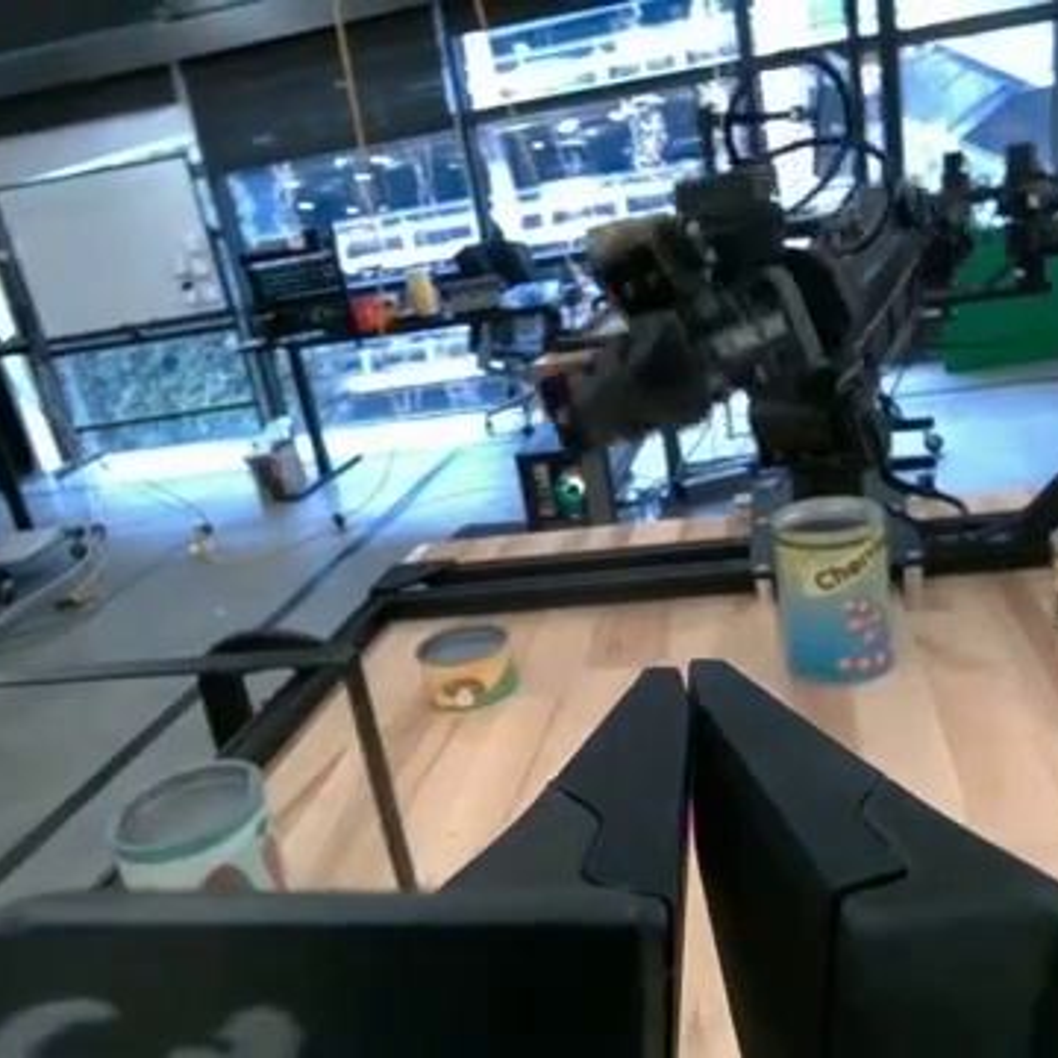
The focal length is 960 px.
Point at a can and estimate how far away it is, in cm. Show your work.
Location: (827, 530)
Edge pixels: (825, 497), (844, 684)
Apparent size = √((844 - 825)² + (684 - 497)²) = 188 px
Actual size ≈ 11.4 cm
Distance from the camera = focal length × actual size / apparent size = 960 × 11.4 / 188 = 58.2 cm
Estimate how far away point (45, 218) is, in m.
4.524
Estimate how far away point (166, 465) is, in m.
4.845
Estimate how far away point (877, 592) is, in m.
0.565
